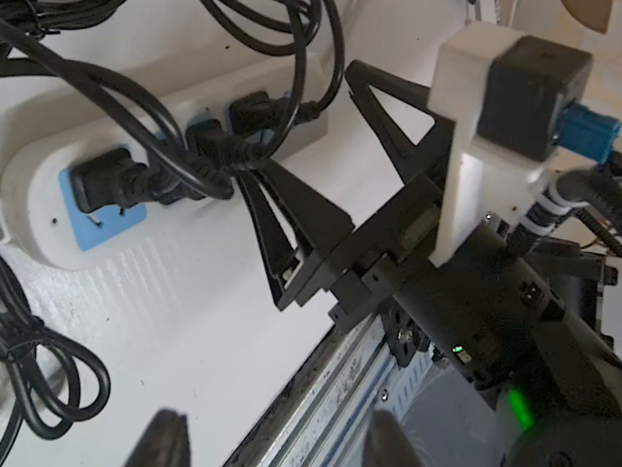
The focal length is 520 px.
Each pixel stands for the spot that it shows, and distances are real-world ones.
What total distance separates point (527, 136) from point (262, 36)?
0.176m

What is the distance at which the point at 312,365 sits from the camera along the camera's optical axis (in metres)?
0.411

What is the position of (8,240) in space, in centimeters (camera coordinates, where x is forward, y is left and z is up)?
(21.1, 12.5, -0.2)

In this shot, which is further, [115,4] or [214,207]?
[214,207]

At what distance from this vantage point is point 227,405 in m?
0.337

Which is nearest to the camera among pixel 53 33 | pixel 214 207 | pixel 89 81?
pixel 89 81

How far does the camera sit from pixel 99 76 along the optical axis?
173 millimetres

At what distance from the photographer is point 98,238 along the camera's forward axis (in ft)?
0.717

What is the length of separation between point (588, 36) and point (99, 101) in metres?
0.639

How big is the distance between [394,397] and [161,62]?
356 millimetres

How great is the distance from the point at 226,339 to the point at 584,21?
1.850 feet

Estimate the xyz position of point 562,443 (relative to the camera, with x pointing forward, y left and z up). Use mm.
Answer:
(184, -78, -60)

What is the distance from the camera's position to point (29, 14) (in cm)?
18.8

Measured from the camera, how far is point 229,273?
31.8cm

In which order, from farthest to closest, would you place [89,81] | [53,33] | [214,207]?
[214,207], [53,33], [89,81]

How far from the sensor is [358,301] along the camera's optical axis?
243mm

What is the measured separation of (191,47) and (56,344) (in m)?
0.150

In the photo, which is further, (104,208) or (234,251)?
(234,251)

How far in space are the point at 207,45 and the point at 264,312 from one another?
16.4cm

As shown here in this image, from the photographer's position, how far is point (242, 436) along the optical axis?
0.352 meters

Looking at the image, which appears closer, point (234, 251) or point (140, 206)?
point (140, 206)

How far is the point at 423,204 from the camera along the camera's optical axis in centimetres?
24.1

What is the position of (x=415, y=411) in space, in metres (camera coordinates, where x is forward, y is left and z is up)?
(0.536, -0.096, -0.152)
